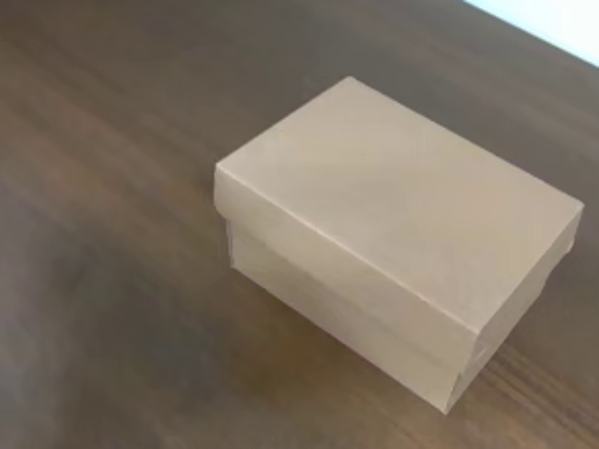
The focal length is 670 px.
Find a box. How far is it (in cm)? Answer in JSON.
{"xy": [400, 235], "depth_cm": 40.0}
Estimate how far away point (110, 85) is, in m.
0.613
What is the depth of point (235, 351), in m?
0.454
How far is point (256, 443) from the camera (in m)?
0.415
